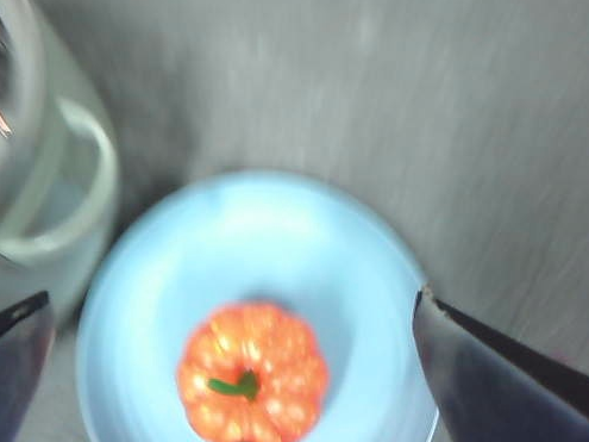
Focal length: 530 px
### The gripper should point straight at the pumpkin. How far must it move in each in-plane direction? Give it in cm. Digits only. Count right and down as positive.
0.9, 9.5

### Q: lateral offset of the blue plate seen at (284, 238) from the end effector's fingertips. Give it in cm. Digits only. Positive means right.
3.2

### How far away along the pointing direction is the blue plate from the gripper fingertips? Give it in cm. Digits only.
18.6

### How far is the pumpkin in front of your fingers, counting only the direction they point? Give it in cm. Digits only.
9.4

